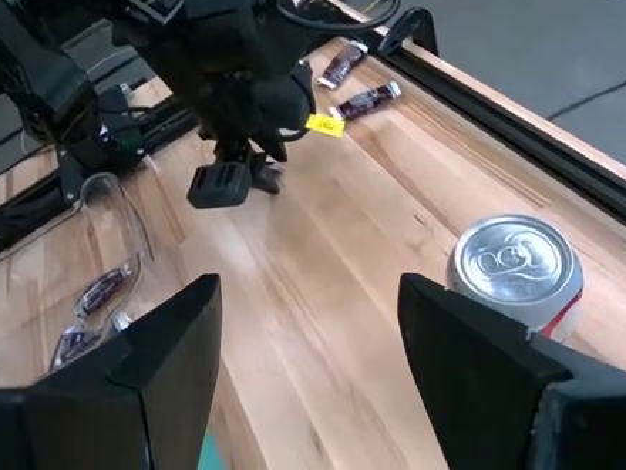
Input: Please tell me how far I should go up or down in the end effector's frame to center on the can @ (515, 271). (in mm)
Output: down 52
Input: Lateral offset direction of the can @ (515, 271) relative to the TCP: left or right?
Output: right
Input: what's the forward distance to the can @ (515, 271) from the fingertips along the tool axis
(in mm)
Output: 108
